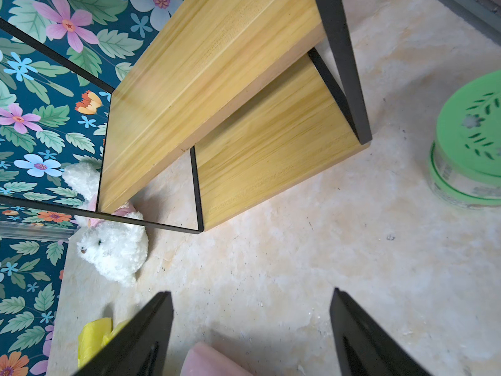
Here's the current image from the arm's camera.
Input: tcp to the green-lidded jar at (484,154) along the approach axis, how far
Answer in cm. Digits only.
Output: 5.9
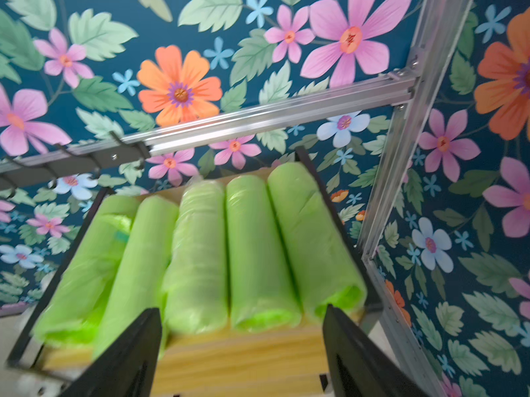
Input: tcp to the lime green roll at (195,280) along the approach axis, how far
Answer in cm. Digits only.
Output: 6.4
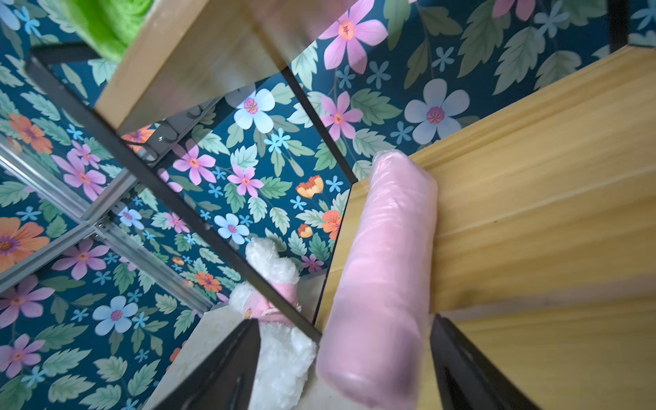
Input: tcp to the lime green roll at (108,22) along the approach axis, how far
Answer in cm. Digits only.
Output: 5.5
